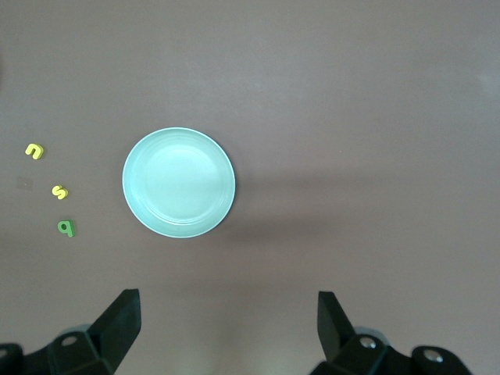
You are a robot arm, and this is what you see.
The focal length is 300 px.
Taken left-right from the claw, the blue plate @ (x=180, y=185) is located 11.7 centimeters left.
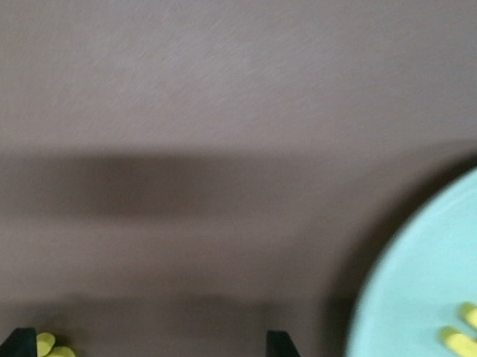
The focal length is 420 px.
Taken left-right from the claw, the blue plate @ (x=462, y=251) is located 13.6 centimeters right.
